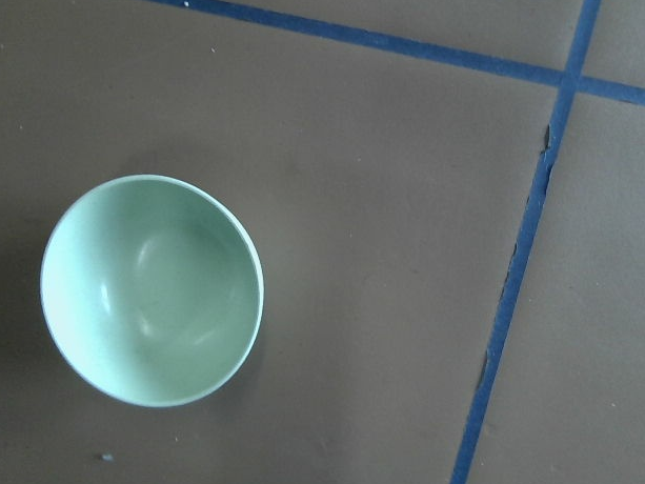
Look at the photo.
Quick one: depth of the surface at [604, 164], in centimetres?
29.8 cm.
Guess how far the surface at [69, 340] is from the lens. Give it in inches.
11.6 in.
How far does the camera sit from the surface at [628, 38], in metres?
0.290 m.
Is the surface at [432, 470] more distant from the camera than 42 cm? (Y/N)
N.
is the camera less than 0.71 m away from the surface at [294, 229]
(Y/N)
Y.
